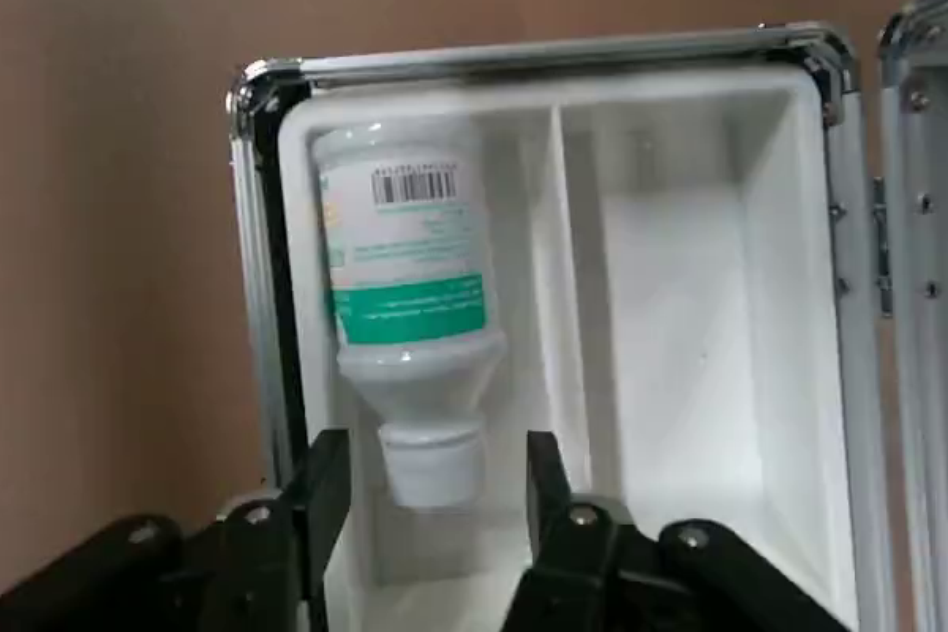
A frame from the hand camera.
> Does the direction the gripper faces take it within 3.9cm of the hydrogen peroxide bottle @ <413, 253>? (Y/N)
N
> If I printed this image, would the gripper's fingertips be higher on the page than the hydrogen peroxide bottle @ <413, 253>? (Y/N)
N
